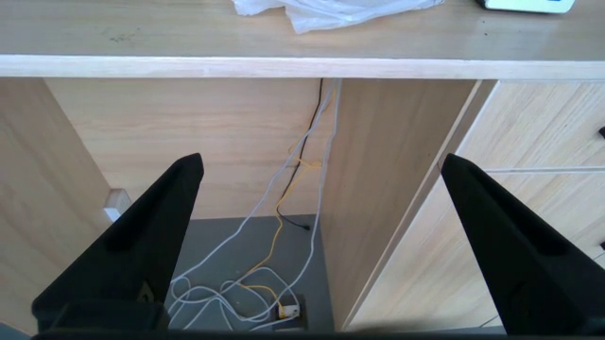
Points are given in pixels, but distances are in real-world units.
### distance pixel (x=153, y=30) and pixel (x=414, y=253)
49.0 centimetres

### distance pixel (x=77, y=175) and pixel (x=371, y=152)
79.8 centimetres

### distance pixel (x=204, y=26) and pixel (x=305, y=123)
62.4 centimetres

